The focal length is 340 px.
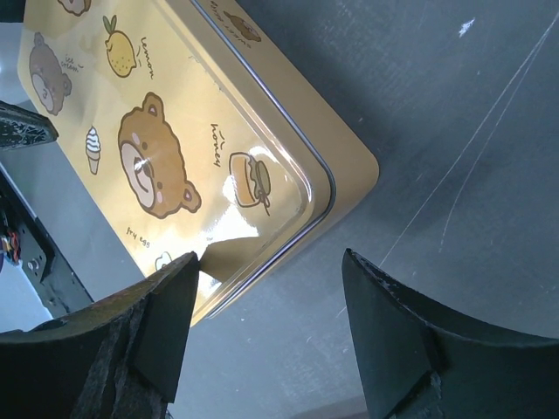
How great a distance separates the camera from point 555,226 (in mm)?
128

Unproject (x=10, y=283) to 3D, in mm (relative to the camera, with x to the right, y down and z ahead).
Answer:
(-407, 107, 512)

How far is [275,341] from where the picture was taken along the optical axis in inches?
9.14

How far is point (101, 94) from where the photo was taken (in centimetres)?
16.1

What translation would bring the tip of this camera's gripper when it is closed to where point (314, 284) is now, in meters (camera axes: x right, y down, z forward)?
(0.024, 0.022, 0.051)

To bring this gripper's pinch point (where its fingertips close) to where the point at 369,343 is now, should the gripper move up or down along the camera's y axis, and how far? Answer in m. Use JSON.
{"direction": "down", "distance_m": 0.021}

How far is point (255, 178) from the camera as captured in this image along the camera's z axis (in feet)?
0.41

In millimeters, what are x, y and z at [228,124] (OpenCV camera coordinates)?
(-19, -33, 126)

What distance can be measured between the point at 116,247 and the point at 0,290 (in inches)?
15.52

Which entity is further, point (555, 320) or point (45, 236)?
point (45, 236)

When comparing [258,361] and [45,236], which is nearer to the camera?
[258,361]

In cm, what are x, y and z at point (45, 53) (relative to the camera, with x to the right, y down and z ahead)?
(-12.4, -8.5, 18.0)

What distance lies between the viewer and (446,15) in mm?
127

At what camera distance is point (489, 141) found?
13.1 centimetres

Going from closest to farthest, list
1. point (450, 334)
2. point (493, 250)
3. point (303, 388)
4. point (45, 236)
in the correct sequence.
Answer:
point (450, 334) < point (493, 250) < point (303, 388) < point (45, 236)

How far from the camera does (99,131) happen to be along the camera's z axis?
0.17 metres

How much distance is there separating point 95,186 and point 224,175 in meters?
0.09

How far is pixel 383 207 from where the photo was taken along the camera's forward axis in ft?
0.53

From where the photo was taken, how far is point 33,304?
0.48 m

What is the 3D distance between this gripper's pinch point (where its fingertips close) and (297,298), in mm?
71

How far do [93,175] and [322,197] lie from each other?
0.13 metres

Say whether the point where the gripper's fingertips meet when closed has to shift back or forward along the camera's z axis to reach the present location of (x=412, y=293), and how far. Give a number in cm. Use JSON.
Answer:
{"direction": "back", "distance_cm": 5.1}

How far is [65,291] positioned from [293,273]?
1.099 feet

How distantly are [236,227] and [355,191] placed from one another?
0.05 metres

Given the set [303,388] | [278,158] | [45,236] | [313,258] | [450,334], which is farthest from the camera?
[45,236]

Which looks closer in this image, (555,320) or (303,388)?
(555,320)

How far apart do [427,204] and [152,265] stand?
135 millimetres
